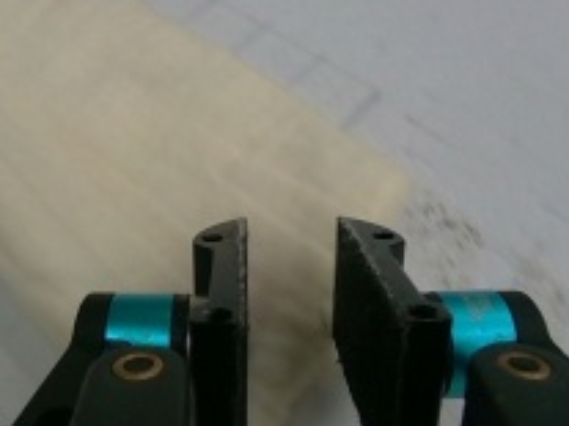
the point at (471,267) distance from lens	13.6 centimetres
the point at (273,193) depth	12.8 centimetres
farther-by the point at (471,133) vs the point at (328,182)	2.7 centimetres
